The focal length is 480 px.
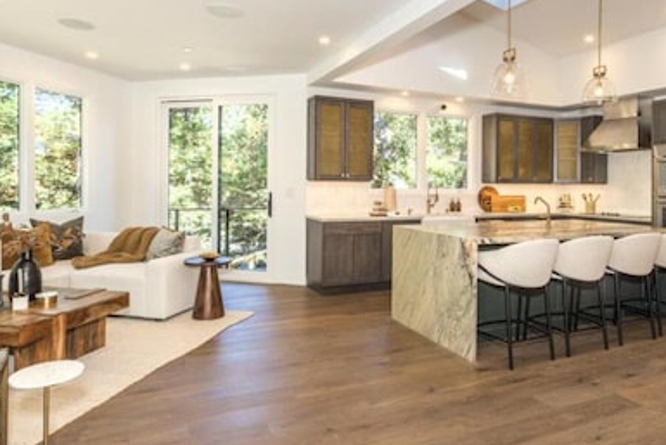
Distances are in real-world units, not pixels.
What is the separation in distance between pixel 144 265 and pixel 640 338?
4713 millimetres

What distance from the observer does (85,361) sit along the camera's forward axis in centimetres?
383

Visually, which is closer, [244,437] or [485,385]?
[244,437]

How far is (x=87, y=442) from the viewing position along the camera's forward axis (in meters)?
2.67

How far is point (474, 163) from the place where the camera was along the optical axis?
7.16 metres

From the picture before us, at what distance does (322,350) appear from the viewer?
3986 mm

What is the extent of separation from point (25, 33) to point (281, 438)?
4780mm

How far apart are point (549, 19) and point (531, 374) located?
4.69 metres

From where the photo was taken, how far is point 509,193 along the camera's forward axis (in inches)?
291

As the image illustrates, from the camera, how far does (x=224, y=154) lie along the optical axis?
686 centimetres

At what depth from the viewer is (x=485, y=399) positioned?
3.05 m

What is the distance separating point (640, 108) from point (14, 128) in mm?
7784

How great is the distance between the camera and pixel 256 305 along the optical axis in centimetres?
550

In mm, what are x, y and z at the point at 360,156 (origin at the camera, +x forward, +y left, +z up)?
(6392, -383, 895)

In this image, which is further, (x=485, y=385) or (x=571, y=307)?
(x=571, y=307)

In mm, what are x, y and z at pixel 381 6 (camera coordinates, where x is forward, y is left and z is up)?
(3936, -414, 1838)

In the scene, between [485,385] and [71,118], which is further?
[71,118]

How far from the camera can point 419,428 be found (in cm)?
272

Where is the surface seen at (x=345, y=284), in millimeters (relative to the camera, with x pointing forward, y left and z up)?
(6072, -167, -754)

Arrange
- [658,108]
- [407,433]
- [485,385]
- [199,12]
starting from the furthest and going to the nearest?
[658,108] → [199,12] → [485,385] → [407,433]

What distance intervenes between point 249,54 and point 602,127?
190 inches

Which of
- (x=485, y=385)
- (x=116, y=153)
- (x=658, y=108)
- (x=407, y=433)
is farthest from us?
(x=116, y=153)

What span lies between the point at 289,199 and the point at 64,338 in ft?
11.5
